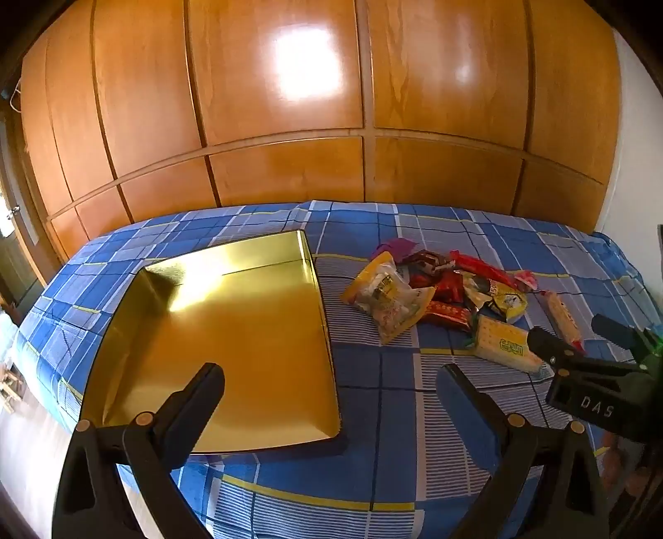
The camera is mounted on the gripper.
Query: Work out how far the point at (460,256) is from the camera's viewpoint. Measure in inches. Number only.
Result: 12.9
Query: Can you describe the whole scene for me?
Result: A shiny gold tray sits on a surface covered with blue plaid fabric, and a pile of colorful snack packets lies to its right. Dark gripper jaws reach in from the bottom and right of the view. Behind the surface is a curved-looking panel of glossy brown wood.
Query: Distance of the point at (467,337) from the lens (inches)? Number only.
Result: 10.0
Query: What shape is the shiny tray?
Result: The tray is rectangular with raised sides.
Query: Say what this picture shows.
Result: The picture shows an empty gold tray beside a heap of packaged snacks on a blue plaid cloth, with black robotic grippers in the foreground.
Query: Need the farther of the empty gold tray near (232,332) and the point at (399,461) from the camera.
Result: empty gold tray near (232,332)
